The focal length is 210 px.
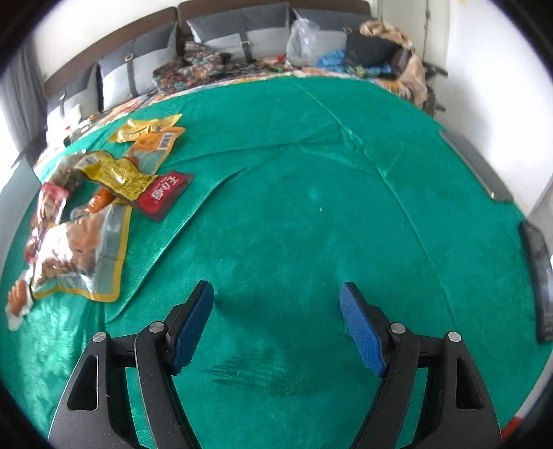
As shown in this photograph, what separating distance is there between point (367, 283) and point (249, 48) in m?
1.29

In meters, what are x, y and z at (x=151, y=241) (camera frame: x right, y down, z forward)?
(-0.101, 0.011, 0.156)

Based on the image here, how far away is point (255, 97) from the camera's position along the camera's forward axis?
1.161 feet

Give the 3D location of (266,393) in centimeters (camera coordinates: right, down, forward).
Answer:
(-0.3, 9.0, 9.0)

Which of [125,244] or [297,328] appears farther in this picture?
[125,244]

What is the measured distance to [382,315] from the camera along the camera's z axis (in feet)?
0.26

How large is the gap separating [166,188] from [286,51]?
4.016 ft

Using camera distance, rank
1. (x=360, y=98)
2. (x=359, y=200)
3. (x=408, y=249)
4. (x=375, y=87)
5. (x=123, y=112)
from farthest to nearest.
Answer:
(x=123, y=112) → (x=375, y=87) → (x=360, y=98) → (x=359, y=200) → (x=408, y=249)

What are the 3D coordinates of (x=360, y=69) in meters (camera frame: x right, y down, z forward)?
(0.432, -0.780, 0.760)

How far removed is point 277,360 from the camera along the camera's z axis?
4.00 inches

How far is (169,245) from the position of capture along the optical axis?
153 mm

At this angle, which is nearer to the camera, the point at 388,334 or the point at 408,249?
the point at 388,334

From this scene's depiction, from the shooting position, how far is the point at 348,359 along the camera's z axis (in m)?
0.10

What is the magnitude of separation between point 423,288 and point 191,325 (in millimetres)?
145

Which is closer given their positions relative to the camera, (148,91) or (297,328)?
(297,328)

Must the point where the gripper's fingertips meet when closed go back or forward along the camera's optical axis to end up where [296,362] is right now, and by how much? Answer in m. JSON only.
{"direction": "back", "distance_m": 0.029}

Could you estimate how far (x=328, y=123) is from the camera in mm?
261

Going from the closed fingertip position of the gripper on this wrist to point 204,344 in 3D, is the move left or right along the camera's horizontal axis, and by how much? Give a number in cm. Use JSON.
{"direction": "left", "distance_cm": 4.2}

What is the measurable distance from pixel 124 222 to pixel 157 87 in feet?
3.20

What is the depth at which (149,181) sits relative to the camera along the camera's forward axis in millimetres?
177

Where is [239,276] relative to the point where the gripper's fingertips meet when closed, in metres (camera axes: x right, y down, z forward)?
(-0.023, -0.005, 0.006)

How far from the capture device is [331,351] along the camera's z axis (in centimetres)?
10.2

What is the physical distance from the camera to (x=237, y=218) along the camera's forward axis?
0.543 ft

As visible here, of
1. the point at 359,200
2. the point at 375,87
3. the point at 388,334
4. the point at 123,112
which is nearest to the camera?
the point at 388,334

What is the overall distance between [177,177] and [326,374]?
0.21 m

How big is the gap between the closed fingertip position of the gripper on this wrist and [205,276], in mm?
47

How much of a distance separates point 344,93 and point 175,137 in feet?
1.14
